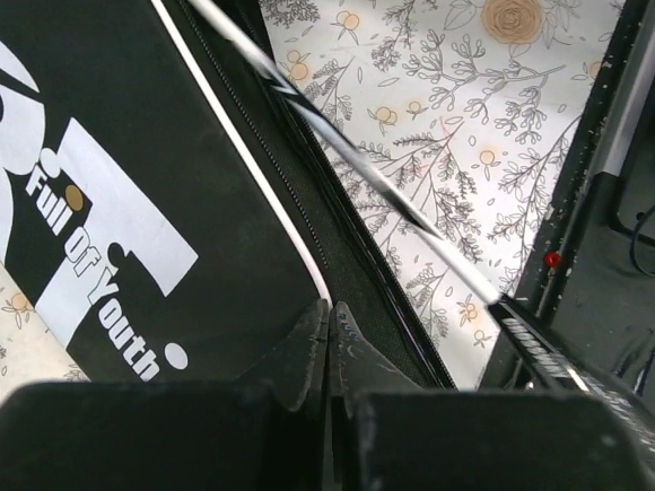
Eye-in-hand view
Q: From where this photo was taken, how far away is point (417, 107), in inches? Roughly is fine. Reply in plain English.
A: Relative to the camera, point (417, 107) sits at a depth of 11 inches.
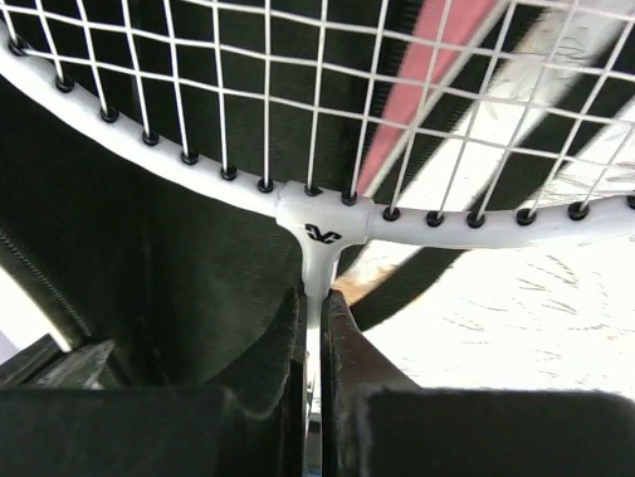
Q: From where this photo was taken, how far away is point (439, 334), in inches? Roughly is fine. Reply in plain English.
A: Relative to the camera, point (439, 334) sits at a depth of 10 inches.
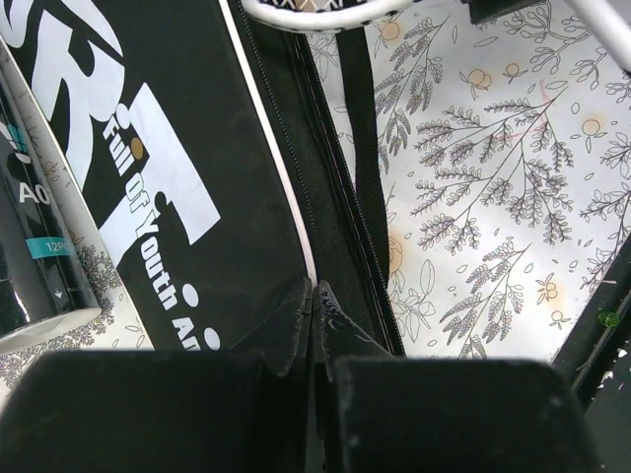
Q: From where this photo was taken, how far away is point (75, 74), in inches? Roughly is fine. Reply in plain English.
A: Relative to the camera, point (75, 74) sits at a depth of 9 inches.
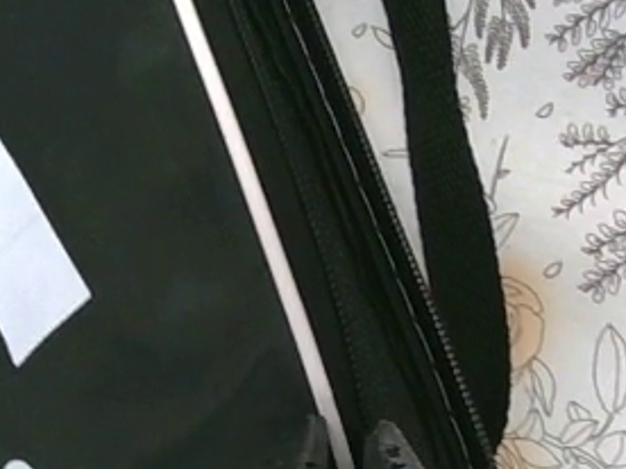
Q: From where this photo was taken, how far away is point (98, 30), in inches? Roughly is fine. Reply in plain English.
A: Relative to the camera, point (98, 30) sits at a depth of 7 inches.
